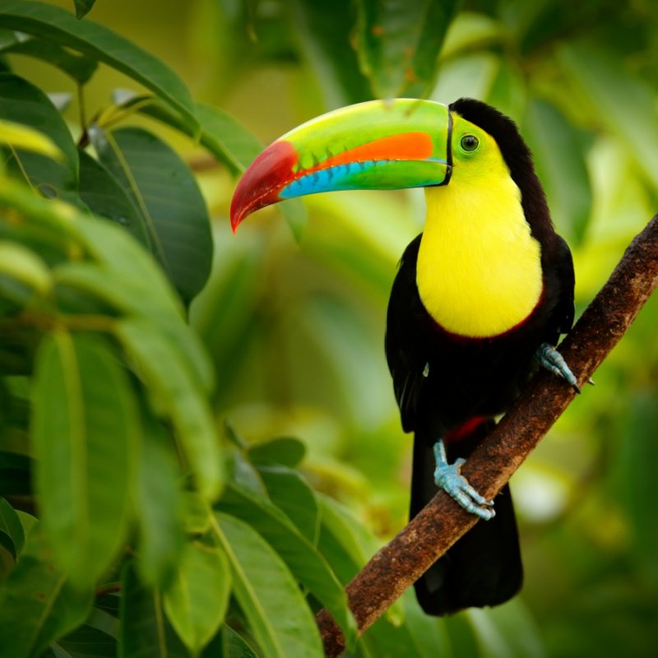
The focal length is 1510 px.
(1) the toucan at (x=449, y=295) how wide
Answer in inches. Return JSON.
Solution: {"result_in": 8.7}
